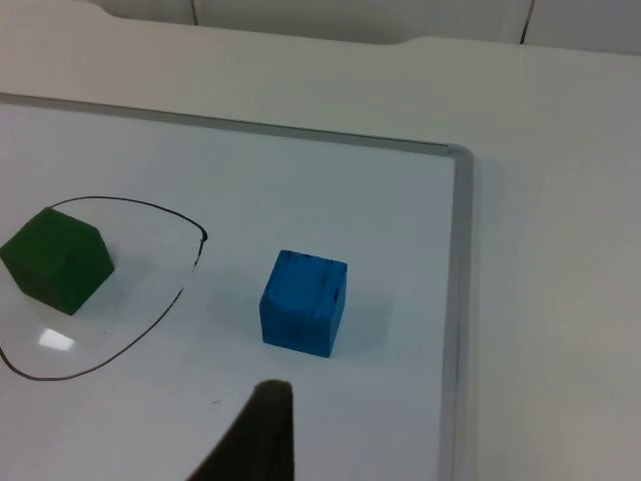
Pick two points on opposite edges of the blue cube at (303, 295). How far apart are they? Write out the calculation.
True span: about 6.6 cm
Opposite edges: (291, 348), (313, 256)
Apparent span = sqrt((313 - 291)^2 + (348 - 256)^2) = 95 px
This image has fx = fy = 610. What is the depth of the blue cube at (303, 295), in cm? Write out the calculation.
Depth = focal length * true span / apparent span = 610 * 6.6 / 95 = 42.4 cm
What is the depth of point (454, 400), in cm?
40.2
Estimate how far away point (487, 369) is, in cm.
41.9
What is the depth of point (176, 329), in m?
0.440
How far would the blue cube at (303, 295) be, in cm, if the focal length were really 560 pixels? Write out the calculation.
Depth = focal length * true span / apparent span = 560 * 6.6 / 95 = 38.9 cm
